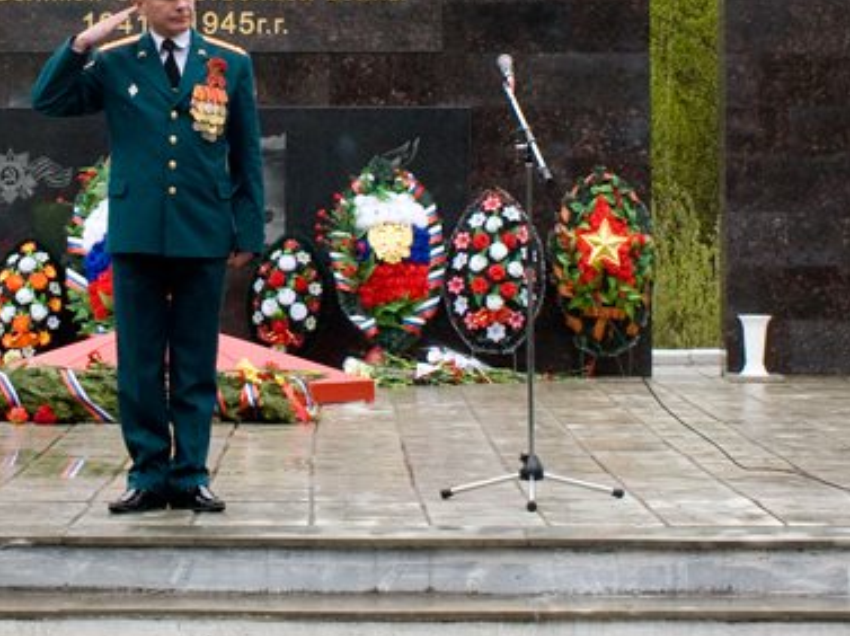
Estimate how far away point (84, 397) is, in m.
9.719
